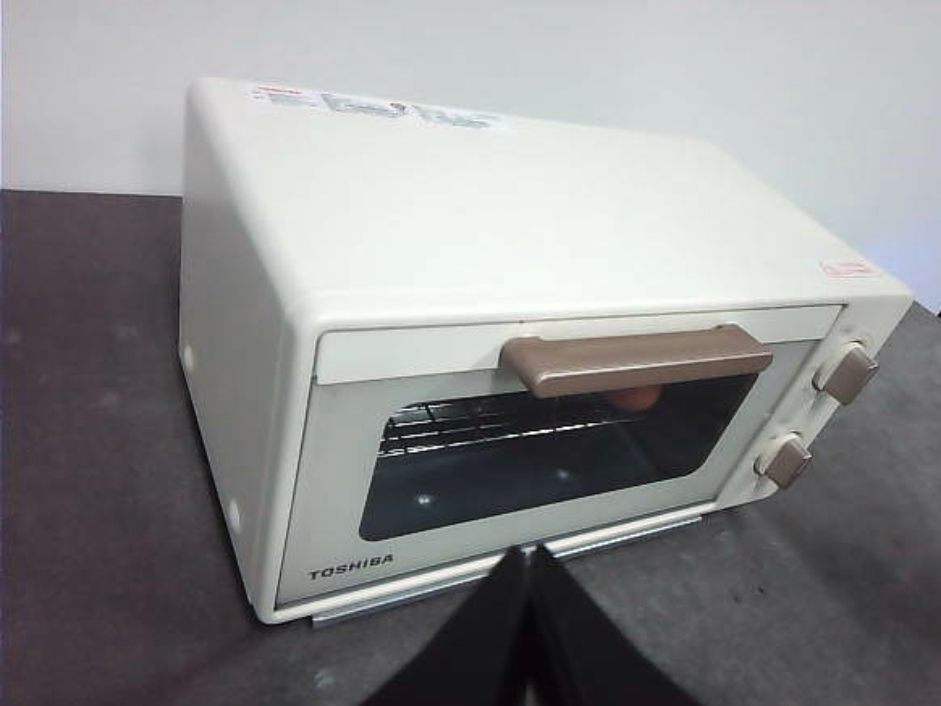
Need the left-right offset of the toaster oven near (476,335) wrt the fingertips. Maybe 0.022 metres left.
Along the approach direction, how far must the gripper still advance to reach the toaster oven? Looks like 0.167 metres.
